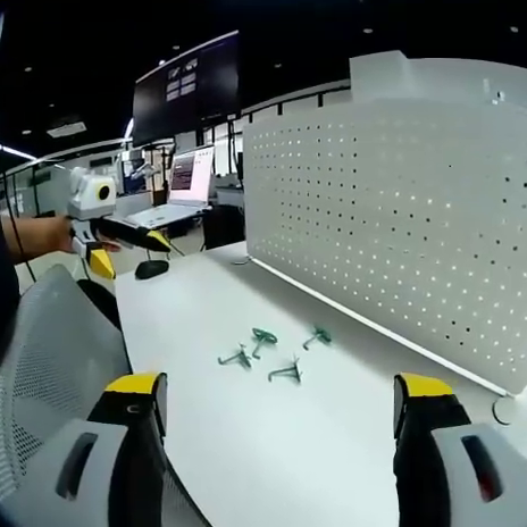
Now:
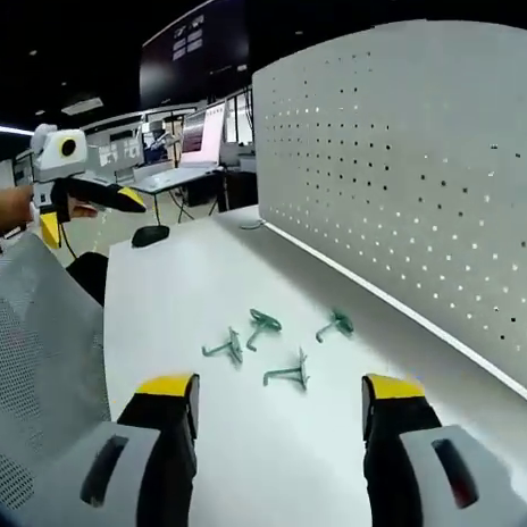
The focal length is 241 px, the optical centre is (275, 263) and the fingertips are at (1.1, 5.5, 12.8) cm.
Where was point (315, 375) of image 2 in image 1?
[306, 372]
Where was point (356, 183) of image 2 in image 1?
[340, 232]
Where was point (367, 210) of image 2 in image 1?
[349, 254]
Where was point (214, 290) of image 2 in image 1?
[218, 315]
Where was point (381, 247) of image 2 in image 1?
[360, 282]
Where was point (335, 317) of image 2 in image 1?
[317, 332]
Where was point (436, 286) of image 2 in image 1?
[404, 309]
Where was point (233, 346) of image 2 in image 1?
[243, 356]
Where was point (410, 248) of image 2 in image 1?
[384, 282]
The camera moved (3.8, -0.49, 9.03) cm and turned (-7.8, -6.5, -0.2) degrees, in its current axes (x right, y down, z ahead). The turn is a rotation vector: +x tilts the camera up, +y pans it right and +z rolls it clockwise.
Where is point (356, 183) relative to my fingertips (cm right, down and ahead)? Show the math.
In image 1: (340, 232)
Lens distortion: too large to triangulate
Depth by eye ≈ 30.3 cm
Right of the camera ≈ 11.0 cm
Down from the camera ≈ -10.9 cm
From the fingertips = (right, down, depth) − fingertips = (11.0, -10.9, 30.3) − (1.1, 5.5, 12.8) = (9.9, -16.4, 17.5) cm
Would closing now pinch that exact spot? no
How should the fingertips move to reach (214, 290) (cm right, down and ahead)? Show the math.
In image 1: (218, 315)
Lens distortion: small
With the camera's turn undone = (218, 315) rotated by (7.8, 6.5, 0.2) degrees = (247, 281)
Parallax in x = 247 − 214 = 33 px
Pixels from centre = 247 − 275 = -28 px
Depth = (focal length × move right − pixels from centre × move ahead) ÷ parallax = (241 × 3.8 − (-28) × 9.03) ÷ 33 = (915.8 − (-252.84)) ÷ 33 = 1168.64 ÷ 33 = 35.4 cm
Right of the camera ≈ -9.3 cm
Down from the camera ≈ 4.1 cm
From the fingertips = (right, down, depth) − fingertips = (-9.3, 4.1, 35.4) − (1.1, 5.5, 12.8) = (-10.4, -1.4, 22.6) cm
Would closing now pinch that exact spot? no
